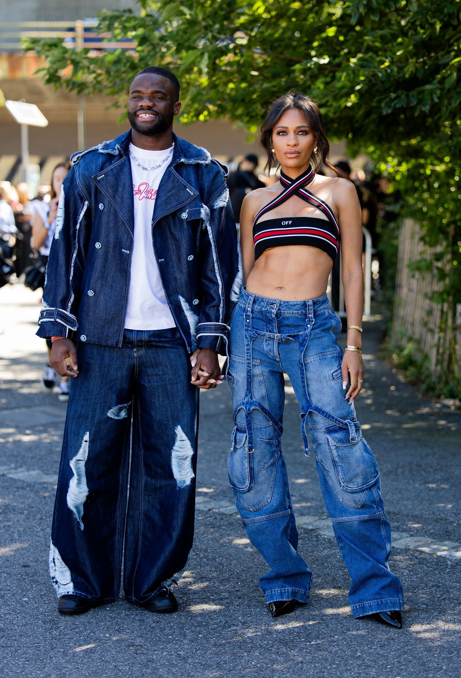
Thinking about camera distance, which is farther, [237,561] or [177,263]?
[237,561]

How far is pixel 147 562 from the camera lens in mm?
3423

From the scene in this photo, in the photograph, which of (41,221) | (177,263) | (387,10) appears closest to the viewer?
(177,263)

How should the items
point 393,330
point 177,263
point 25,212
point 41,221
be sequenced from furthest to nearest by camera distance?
point 25,212, point 393,330, point 41,221, point 177,263

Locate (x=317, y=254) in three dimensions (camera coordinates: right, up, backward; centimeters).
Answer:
(33, 32, -330)

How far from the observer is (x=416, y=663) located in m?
2.93

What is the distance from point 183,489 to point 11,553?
1142mm

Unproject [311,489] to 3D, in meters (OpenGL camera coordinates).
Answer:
(0.48, -0.90, -5.14)

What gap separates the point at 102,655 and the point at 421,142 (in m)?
5.41

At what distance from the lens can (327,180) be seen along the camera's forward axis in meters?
3.38

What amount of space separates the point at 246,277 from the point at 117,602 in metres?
1.41

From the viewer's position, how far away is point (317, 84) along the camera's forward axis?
18.1 ft

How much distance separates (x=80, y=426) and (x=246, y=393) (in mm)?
652

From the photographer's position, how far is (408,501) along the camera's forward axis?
4897 millimetres

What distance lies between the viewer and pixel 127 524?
3.50 metres

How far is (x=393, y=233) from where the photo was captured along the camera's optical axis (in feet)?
39.4

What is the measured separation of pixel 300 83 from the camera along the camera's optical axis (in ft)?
19.2

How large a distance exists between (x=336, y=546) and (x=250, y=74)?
3.54 m

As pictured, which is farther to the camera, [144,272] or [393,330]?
[393,330]

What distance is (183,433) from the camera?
3380mm

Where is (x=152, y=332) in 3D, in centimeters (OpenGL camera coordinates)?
(-30, 3, -331)

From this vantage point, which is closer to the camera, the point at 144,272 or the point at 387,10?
the point at 144,272

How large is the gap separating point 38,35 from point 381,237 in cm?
2276
